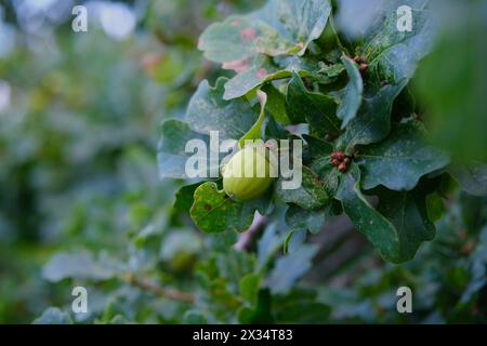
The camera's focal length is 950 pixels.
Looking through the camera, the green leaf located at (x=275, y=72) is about 32 cm away.
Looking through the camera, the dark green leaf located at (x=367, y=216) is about 30 cm away.
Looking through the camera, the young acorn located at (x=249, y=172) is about 31 cm away.
